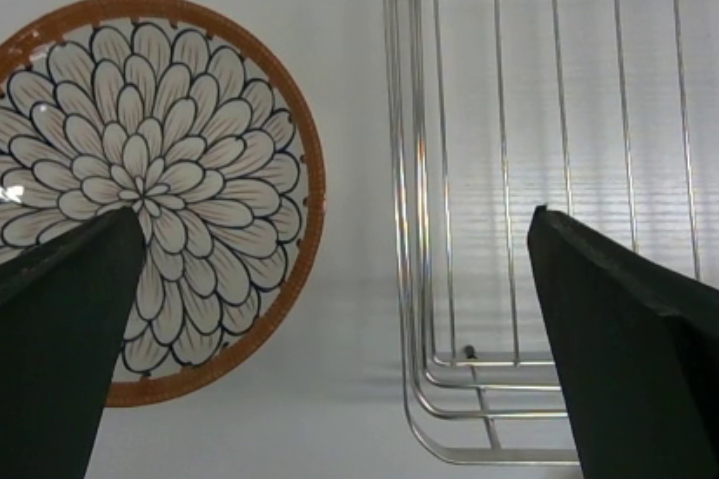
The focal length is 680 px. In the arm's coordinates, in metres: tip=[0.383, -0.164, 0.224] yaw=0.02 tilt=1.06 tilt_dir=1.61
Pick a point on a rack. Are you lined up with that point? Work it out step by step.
Rack: at (408, 244)
Where the gripper would land, going straight down: (364, 250)
Offset right in the image ≈ 0.023 m
Offset up in the image ≈ 0.003 m
Image right, in the arm's axes = (cos(yaw), sin(yaw)) = (cos(0.02), sin(0.02)) = (1.000, 0.020)
Image up, in the arm's axes = (-sin(yaw), cos(yaw)) = (-0.020, 1.000)
Move = offset right × image right + offset up × image up = 0.023 × (1.000, 0.020) + 0.003 × (-0.020, 1.000) = (0.023, 0.003) m
New position = tip + move = (0.383, -0.164) + (0.023, 0.003) = (0.406, -0.161) m
Length of the move = √(0.023² + 0.003²) = 0.023 m
Lined up (within 0.02 m)? 0.023 ≥ 0.02, so no
